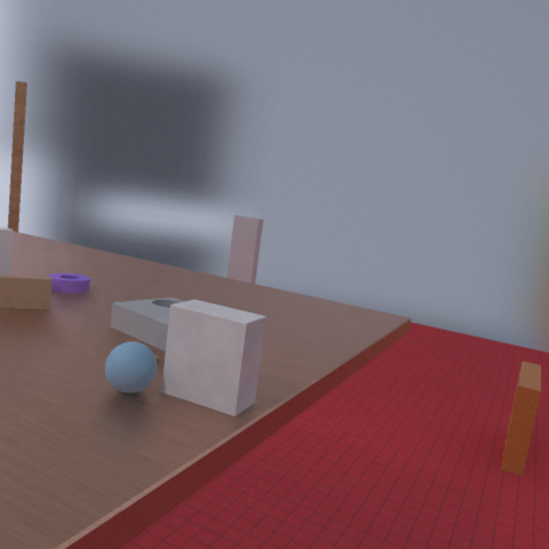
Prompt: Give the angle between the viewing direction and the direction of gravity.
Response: roughly 82°

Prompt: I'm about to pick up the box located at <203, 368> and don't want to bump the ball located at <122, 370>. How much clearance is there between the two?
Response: roughly 0.6 centimetres

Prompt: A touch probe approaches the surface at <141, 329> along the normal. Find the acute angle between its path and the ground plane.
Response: roughly 0°

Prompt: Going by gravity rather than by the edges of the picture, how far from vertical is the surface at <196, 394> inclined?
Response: roughly 0°

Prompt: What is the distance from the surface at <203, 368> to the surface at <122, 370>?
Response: roughly 6.8 centimetres

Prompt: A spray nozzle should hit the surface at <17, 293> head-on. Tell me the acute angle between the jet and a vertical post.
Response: roughly 90°

